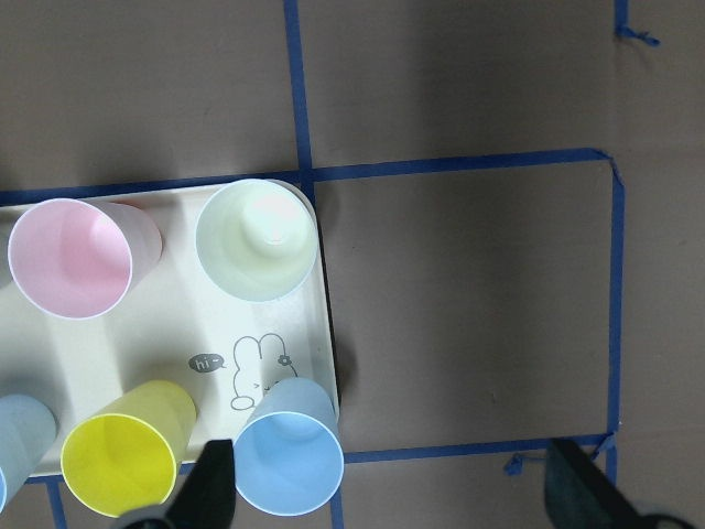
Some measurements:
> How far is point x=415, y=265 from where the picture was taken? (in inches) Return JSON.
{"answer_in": 15.9}
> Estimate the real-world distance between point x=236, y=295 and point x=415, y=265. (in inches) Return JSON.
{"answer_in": 5.8}
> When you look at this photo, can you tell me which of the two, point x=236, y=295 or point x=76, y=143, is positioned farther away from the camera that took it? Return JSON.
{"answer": "point x=76, y=143"}
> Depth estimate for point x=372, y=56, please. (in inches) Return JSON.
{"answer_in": 14.7}
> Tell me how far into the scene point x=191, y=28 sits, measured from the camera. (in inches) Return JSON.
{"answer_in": 14.5}
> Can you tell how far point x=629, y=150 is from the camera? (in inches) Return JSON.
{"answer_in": 15.3}
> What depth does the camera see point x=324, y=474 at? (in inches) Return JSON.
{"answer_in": 14.3}
